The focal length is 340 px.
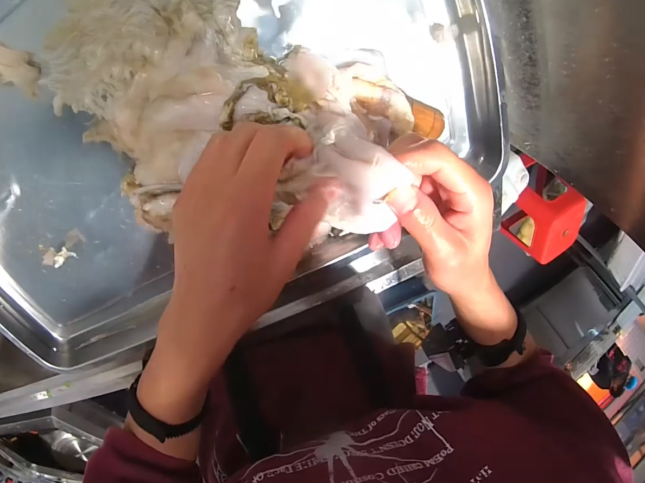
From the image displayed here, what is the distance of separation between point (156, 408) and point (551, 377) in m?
0.34

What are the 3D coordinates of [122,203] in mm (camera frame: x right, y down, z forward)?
(-171, -32, 250)

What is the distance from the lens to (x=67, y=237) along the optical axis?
246 millimetres

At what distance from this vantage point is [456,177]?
17.6 cm

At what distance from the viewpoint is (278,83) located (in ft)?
0.68

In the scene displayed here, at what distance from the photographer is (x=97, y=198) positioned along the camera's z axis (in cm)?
23.6

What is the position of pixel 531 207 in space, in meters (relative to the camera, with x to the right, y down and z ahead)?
(0.915, -0.140, 1.247)

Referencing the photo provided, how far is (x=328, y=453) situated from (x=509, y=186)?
1078 millimetres

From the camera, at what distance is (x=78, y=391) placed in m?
0.39

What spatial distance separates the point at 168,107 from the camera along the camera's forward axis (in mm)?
204

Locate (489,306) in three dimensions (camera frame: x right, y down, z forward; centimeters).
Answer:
(13.7, 5.3, 24.5)

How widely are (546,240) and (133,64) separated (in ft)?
5.06

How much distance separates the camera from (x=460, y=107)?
0.954 feet

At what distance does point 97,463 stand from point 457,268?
317 millimetres

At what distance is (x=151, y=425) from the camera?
206mm

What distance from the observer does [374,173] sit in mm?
169

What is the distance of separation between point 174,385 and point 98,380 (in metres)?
0.32

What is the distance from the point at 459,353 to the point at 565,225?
132.3 cm
